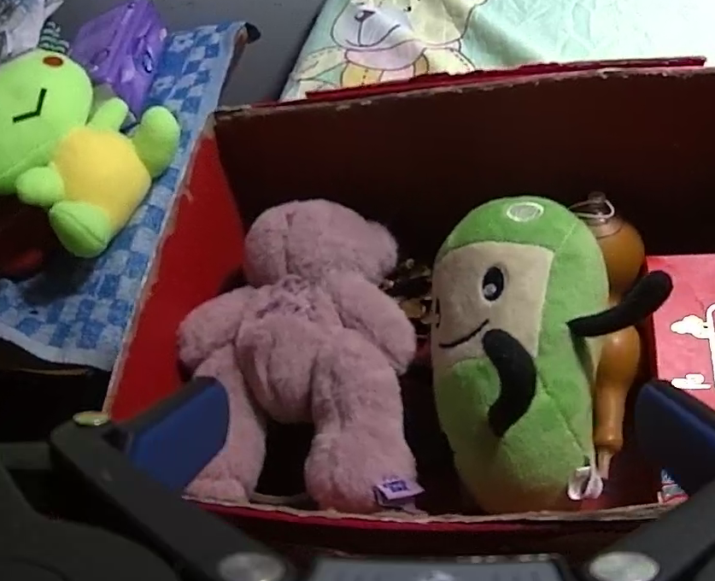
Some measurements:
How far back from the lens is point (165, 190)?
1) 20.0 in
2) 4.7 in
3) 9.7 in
1) 20.0 in
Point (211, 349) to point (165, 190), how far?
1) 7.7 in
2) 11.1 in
2) 11.1 in
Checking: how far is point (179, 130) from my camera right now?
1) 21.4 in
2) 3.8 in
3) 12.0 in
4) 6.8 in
1) 21.4 in
